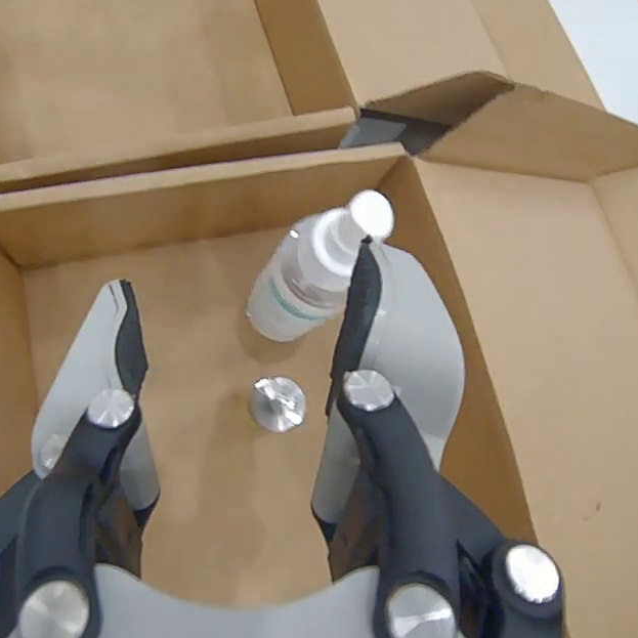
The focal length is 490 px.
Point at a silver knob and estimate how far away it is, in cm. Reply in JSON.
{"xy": [277, 402], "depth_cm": 22.4}
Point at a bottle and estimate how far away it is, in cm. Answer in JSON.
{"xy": [307, 274], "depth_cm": 18.7}
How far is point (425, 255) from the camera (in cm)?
25.5
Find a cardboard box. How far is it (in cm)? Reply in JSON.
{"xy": [573, 398], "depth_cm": 25.4}
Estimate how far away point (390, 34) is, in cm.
29.5
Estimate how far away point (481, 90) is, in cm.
24.0
